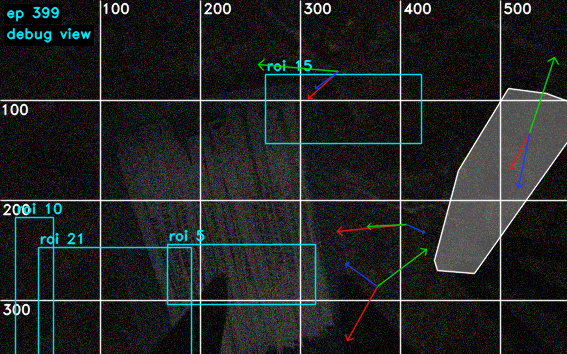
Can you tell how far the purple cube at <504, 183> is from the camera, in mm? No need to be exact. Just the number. 254
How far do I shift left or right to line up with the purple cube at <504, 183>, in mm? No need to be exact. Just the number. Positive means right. 290
